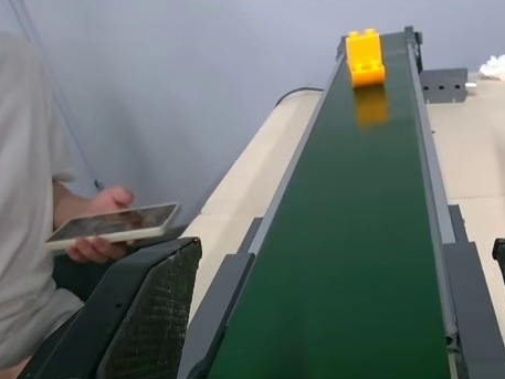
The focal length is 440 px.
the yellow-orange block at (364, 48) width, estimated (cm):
3.3
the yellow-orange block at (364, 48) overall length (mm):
50
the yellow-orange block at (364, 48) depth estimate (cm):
42.3
